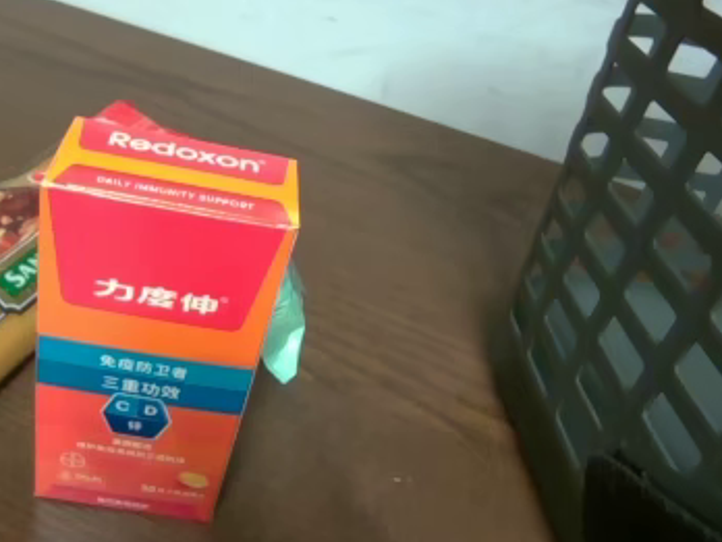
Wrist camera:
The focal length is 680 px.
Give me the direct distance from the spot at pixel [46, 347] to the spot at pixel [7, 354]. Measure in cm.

9.3 centimeters

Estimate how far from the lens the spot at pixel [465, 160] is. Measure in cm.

57.6 centimeters

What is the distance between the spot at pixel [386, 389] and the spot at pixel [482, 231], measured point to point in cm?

18.7 centimeters

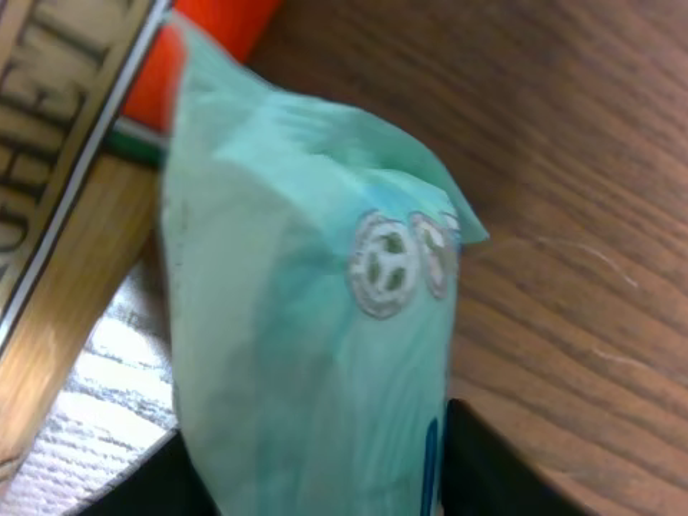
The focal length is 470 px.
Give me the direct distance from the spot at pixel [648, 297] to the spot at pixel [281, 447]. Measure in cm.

11.8 centimeters

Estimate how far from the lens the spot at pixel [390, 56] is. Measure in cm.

9.9 centimeters

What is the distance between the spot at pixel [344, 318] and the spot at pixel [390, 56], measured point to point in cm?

6.3 centimeters

